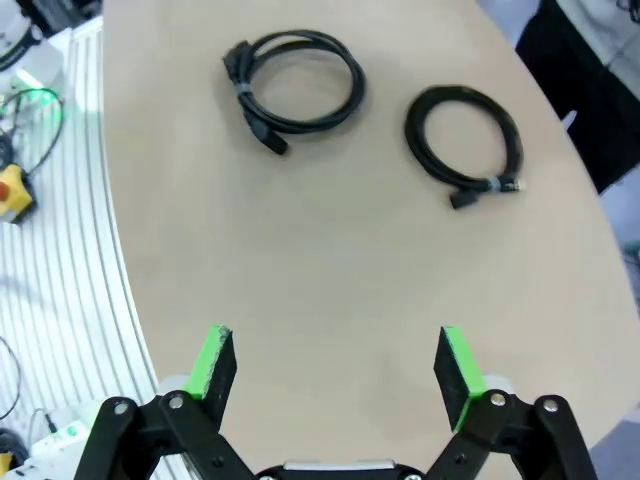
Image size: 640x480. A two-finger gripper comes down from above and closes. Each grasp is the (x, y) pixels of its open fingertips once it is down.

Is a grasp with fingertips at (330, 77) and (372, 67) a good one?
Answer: Yes

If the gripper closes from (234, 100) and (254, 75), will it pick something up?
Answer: No

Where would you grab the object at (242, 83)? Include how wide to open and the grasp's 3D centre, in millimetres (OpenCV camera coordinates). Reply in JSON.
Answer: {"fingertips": [[222, 90], [262, 86]], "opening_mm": 49, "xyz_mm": [-94, -190, 398]}

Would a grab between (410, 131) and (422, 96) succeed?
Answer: No

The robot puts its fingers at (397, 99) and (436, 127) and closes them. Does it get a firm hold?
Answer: Yes

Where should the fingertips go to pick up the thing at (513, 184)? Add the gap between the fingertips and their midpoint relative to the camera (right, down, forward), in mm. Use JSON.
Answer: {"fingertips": [[478, 171], [491, 206]], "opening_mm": 45, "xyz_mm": [191, -68, 385]}

